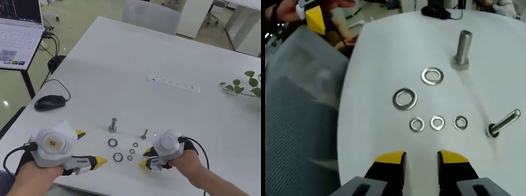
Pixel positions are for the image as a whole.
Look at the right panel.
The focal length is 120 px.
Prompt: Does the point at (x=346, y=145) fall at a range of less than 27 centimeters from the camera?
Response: Yes

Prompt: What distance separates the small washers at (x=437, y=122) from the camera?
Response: I'd say 14.1 centimeters.

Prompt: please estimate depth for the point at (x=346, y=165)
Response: The camera is 14.0 centimeters from the point at (x=346, y=165).

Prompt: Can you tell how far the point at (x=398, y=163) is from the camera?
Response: Estimated at 8.5 centimeters.

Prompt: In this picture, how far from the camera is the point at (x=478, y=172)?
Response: The depth is 9.2 centimeters.

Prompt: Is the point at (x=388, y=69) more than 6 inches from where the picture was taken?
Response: Yes

